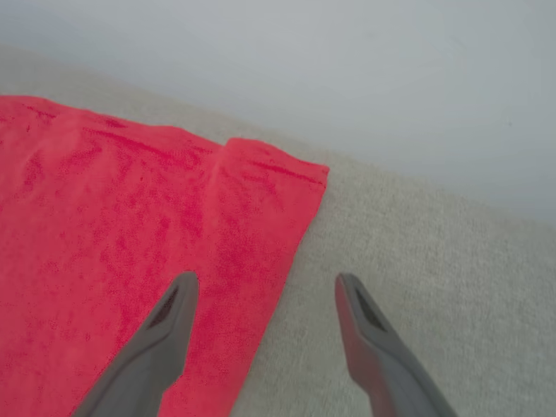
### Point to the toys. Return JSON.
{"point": null}

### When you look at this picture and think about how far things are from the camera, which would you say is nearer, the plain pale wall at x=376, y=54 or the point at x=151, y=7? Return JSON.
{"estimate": "plain pale wall at x=376, y=54"}

